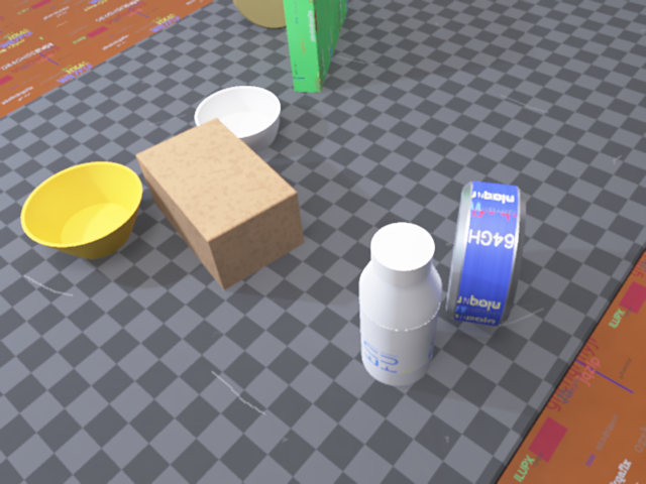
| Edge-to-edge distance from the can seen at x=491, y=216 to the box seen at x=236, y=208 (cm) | 10.6 |
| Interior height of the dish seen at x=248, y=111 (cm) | 2.2 |
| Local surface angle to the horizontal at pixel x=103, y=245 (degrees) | 63 |
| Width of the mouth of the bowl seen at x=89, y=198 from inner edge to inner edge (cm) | 8.2 |
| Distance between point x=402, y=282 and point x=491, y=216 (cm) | 7.3 |
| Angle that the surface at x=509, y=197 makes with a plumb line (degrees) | 78 |
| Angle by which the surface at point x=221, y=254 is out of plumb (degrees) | 0 |
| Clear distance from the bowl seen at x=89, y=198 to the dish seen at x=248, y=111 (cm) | 7.3 |
